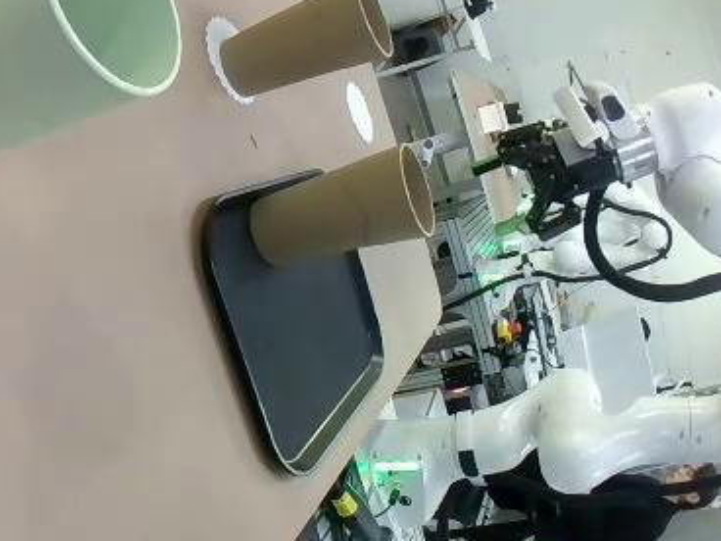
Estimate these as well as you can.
Point (x=696, y=445) has a depth from the camera of 1.01 m.
Depth-wise, point (x=435, y=4) exceeds point (x=175, y=165) by 3.88 m.
Comparing point (x=516, y=422) with point (x=475, y=302), the nearer to the camera is point (x=516, y=422).
Seen from the camera, point (x=541, y=2) lies at a depth of 5.26 m.
In camera coordinates, point (x=506, y=326) has a depth of 2.75 m.
From point (x=506, y=326) to point (x=475, y=302) it is 0.19 m.
